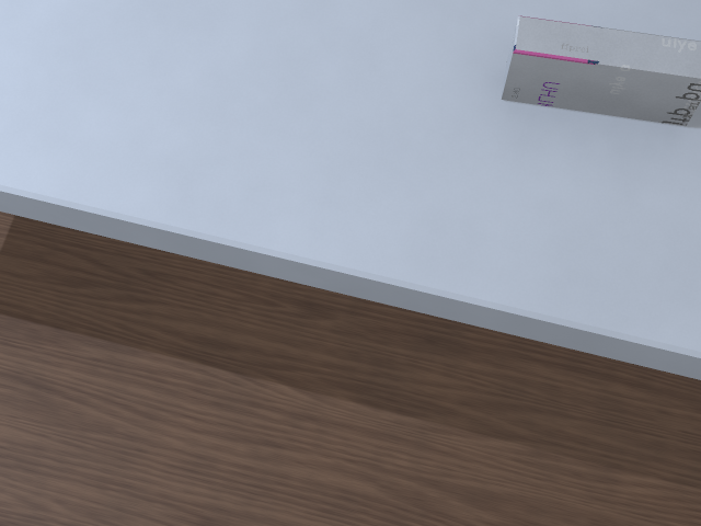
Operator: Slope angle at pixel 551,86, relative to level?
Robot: 90°
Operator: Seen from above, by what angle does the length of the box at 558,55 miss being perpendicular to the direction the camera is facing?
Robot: 10°
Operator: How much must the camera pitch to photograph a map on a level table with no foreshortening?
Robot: 21°
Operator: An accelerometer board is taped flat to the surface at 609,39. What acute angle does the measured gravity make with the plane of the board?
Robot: 90°
